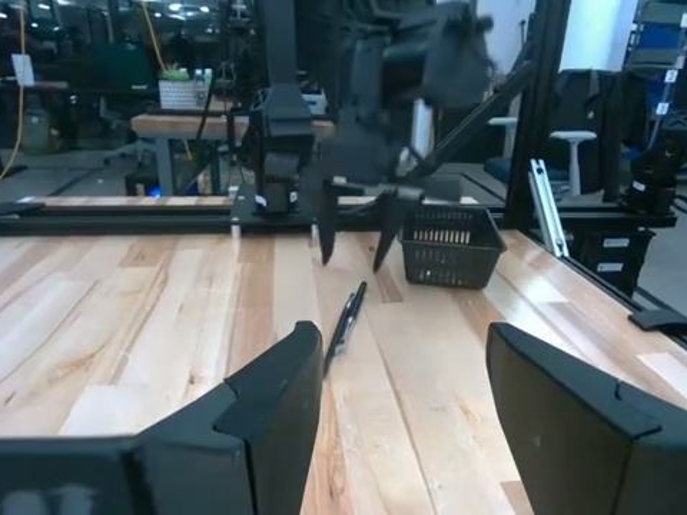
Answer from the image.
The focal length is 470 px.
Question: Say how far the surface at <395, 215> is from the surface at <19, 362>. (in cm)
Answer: 32.4

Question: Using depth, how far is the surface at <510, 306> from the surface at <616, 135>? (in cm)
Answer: 261.2

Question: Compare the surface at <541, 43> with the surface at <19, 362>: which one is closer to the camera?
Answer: surface at <19, 362>

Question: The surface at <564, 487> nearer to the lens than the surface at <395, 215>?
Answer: Yes.

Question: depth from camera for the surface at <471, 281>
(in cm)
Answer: 49.3

